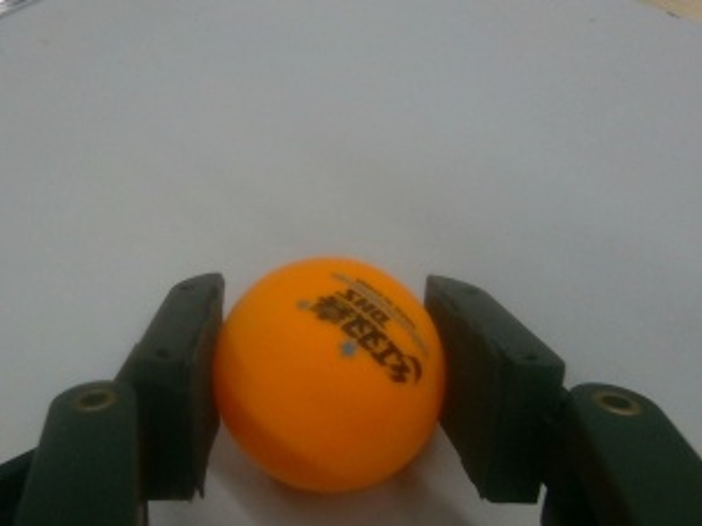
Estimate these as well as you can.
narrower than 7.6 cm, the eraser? Not found.
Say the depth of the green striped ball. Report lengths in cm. No green striped ball in view.
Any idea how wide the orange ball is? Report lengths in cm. 3.4
